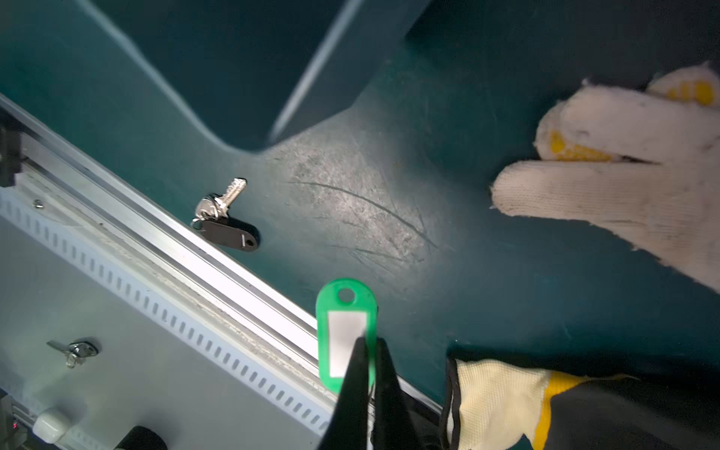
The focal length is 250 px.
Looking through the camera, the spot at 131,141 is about 19.9 centimeters away.
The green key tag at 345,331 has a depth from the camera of 9.5 centimeters.
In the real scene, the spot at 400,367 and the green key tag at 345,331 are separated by 15.1 centimeters, point to point.
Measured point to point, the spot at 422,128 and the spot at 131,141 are 22.4 centimeters apart.
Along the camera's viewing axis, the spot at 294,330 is 22.9 centimeters out.
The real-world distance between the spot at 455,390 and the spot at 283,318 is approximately 15.1 centimeters.
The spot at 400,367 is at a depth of 21.7 centimeters.
